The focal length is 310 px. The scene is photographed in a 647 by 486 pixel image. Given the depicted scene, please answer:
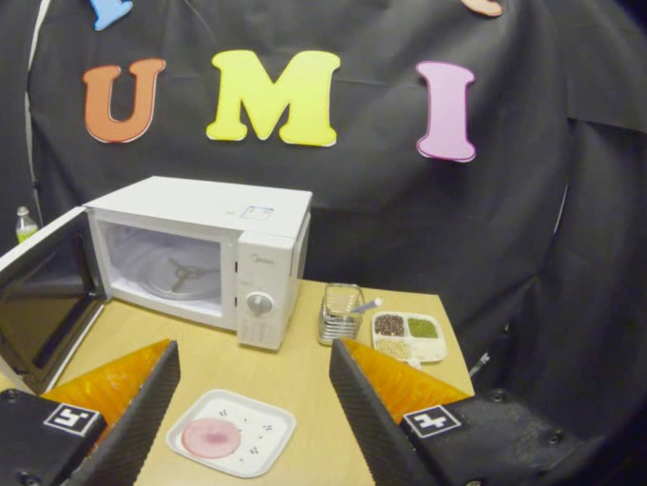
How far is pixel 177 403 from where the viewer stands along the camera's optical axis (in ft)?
1.192

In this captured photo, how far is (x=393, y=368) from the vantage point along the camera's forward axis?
120mm

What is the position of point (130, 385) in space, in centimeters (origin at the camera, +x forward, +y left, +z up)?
(8.6, 6.8, -6.4)

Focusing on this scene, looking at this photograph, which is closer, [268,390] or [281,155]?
[268,390]

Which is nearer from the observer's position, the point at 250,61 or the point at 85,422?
the point at 85,422

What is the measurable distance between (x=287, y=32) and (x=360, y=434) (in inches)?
35.39

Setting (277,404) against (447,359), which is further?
(447,359)

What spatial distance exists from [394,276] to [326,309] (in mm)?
362

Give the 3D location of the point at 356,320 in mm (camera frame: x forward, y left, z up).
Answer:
(565, -69, -165)

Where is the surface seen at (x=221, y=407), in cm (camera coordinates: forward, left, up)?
(37.8, 13.4, -28.4)

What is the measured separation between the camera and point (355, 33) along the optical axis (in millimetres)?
635

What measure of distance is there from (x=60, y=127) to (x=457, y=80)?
1.181m

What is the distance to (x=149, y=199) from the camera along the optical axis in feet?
1.740

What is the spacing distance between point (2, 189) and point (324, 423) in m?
1.095

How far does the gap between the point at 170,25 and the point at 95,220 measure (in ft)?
2.169

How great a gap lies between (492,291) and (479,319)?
0.124 meters

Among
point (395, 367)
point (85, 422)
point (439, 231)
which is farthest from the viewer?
point (439, 231)

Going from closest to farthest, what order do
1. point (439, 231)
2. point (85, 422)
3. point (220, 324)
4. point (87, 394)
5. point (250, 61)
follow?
point (85, 422), point (87, 394), point (220, 324), point (250, 61), point (439, 231)

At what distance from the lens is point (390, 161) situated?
0.761m

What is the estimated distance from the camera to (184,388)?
1.300 feet

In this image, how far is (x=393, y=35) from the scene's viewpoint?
63.2cm

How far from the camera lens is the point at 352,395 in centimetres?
11.2

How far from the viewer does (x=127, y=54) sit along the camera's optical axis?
1.841ft
